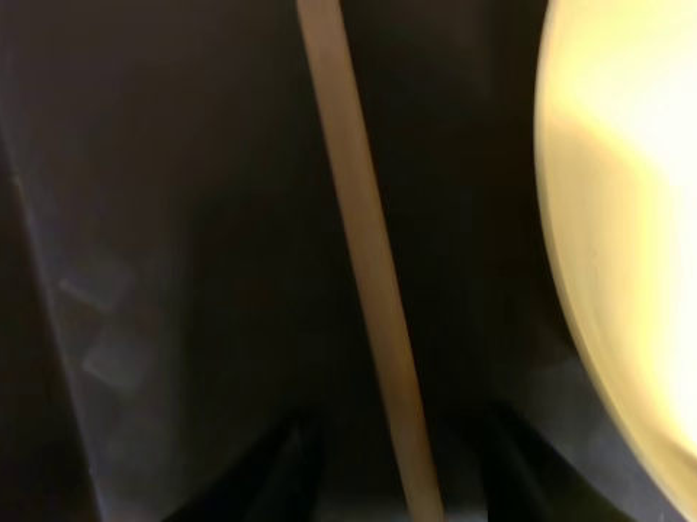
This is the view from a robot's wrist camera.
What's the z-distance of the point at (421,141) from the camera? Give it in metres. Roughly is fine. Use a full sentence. Seen from the camera, the point at (421,141) lies at a depth of 0.09 metres.
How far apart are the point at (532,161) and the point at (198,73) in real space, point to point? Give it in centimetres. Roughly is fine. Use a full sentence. The Euclidean distance from the point at (532,161) to the point at (198,73) measures 7 centimetres.
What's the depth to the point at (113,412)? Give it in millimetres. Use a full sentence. The point at (113,412) appears at a camera distance of 99 millimetres.
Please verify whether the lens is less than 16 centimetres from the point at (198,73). yes
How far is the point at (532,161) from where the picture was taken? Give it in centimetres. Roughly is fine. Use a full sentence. From the viewpoint of this photo, the point at (532,161) is 9 centimetres away.
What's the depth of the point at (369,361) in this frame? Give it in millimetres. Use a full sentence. The point at (369,361) is at a depth of 95 millimetres.
